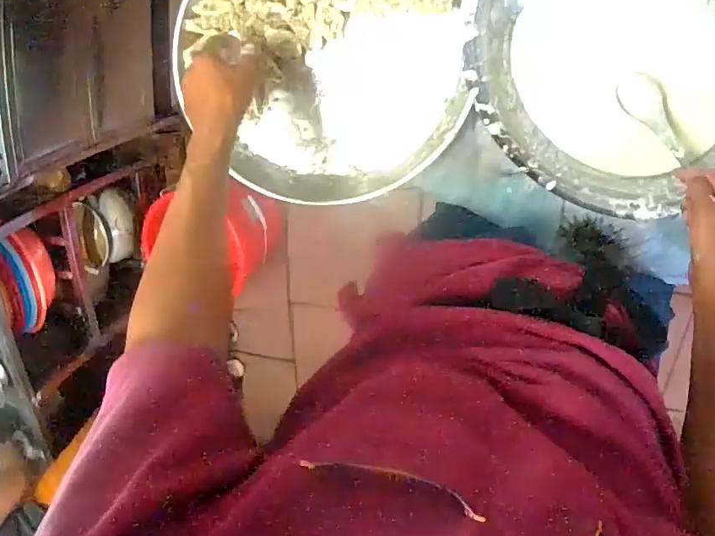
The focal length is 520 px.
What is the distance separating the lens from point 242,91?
0.518 metres

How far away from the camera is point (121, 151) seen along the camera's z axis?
4.352ft

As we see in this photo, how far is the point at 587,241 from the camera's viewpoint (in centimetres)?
61.4

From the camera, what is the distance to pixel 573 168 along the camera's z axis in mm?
528

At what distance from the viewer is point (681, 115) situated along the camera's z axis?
2.210 ft

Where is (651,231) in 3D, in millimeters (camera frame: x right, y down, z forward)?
(382, -58, 603)

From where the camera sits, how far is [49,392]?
3.729 ft

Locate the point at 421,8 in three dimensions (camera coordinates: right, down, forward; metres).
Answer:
(0.067, -0.303, 0.544)

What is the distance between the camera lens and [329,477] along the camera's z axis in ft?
0.710

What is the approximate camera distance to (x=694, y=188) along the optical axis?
415mm

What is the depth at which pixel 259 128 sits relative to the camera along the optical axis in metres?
0.683
